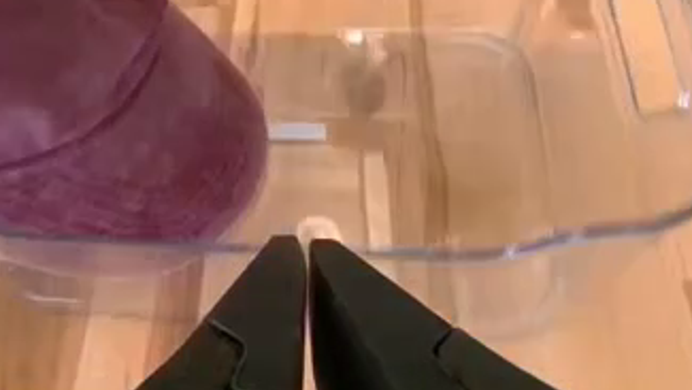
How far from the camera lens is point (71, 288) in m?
0.287

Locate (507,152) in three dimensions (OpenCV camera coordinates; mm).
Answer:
(73, -20, 329)

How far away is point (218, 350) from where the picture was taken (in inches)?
2.67

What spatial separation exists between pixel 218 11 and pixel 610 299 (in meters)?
0.238

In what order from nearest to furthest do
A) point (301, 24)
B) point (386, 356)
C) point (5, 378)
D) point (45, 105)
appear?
point (386, 356) → point (45, 105) → point (5, 378) → point (301, 24)

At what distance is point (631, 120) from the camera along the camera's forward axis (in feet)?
1.112

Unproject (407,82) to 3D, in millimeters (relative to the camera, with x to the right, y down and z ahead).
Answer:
(30, -56, 348)

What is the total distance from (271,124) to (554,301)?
14.7 centimetres

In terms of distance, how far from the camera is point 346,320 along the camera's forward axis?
3.19 inches

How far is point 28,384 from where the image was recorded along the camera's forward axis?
26.5 centimetres

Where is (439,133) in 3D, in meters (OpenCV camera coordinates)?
(0.043, -0.030, 0.334)

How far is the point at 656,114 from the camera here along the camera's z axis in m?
0.340

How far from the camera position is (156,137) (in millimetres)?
234

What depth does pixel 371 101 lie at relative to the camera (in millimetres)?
341

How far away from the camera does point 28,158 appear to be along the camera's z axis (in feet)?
0.664

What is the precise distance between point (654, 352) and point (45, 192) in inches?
9.14

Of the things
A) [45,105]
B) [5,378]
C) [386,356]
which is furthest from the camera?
[5,378]

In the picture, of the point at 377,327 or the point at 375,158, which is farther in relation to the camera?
the point at 375,158

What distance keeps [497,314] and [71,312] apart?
0.574ft

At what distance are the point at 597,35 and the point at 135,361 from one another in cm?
27.2

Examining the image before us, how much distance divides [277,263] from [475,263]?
0.709 feet

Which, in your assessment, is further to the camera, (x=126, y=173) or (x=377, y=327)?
(x=126, y=173)
